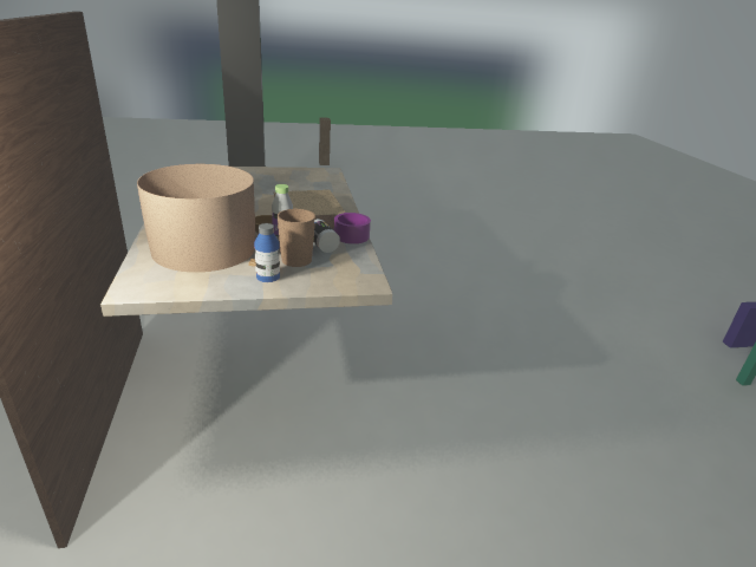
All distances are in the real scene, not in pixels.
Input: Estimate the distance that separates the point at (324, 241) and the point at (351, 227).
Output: Roughly 4 in
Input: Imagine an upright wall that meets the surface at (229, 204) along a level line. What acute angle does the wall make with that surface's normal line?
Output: Roughly 90 deg
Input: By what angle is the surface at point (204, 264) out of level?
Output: Roughly 87 deg
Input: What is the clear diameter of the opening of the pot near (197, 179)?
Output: Roughly 9 in
